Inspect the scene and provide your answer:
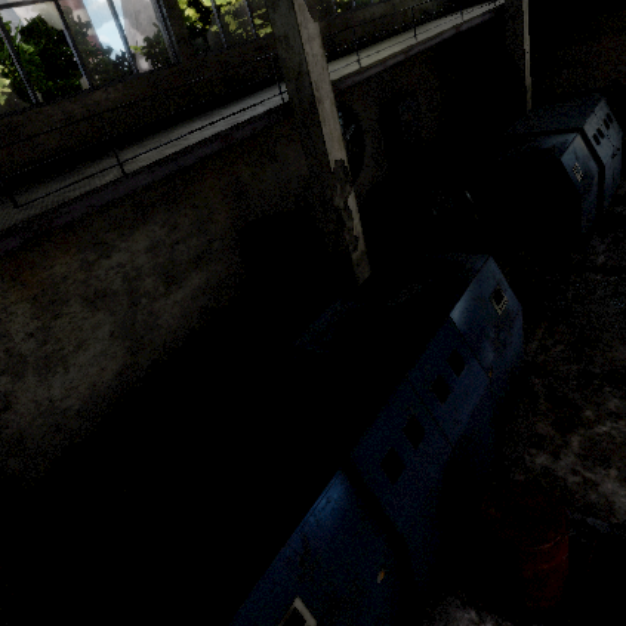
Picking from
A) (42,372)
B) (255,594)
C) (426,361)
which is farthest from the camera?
(42,372)

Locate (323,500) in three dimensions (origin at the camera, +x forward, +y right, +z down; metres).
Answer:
(3.79, 0.06, 1.44)

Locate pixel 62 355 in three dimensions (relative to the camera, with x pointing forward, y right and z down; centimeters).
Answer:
(719, -395, 66)

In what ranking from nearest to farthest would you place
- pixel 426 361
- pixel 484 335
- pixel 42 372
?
1. pixel 426 361
2. pixel 484 335
3. pixel 42 372

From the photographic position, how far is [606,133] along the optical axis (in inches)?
398

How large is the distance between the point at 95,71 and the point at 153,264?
19.3 m

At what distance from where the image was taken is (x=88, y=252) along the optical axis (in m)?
7.24

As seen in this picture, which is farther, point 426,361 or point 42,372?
point 42,372

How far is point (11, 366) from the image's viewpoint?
6.59 metres

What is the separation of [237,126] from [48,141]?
290 cm

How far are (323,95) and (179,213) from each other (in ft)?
11.4

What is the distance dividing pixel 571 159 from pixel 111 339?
8.76 metres

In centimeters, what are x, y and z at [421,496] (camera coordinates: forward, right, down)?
(434, 92, 157)

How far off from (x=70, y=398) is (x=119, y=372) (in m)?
0.91

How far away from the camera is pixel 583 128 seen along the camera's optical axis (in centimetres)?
939

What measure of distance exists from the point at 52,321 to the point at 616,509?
7422mm

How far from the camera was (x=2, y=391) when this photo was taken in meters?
6.55

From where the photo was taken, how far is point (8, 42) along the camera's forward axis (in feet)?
19.4

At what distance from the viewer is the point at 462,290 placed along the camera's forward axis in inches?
225

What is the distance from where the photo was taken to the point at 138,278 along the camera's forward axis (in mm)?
8050

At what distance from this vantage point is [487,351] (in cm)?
570
